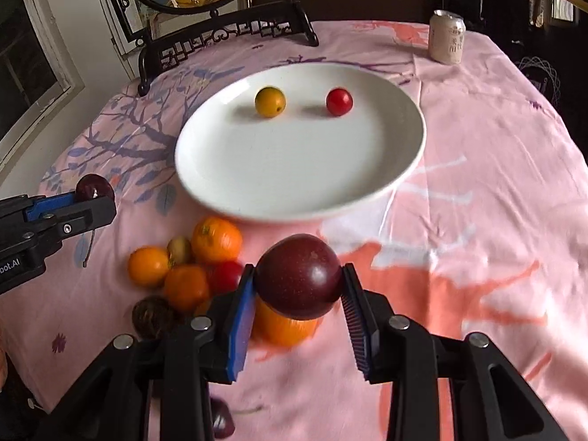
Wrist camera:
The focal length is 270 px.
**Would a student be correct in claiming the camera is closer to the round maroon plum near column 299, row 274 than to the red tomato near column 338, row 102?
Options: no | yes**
yes

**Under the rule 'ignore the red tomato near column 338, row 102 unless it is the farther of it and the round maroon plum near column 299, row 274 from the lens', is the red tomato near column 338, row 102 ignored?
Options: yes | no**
no

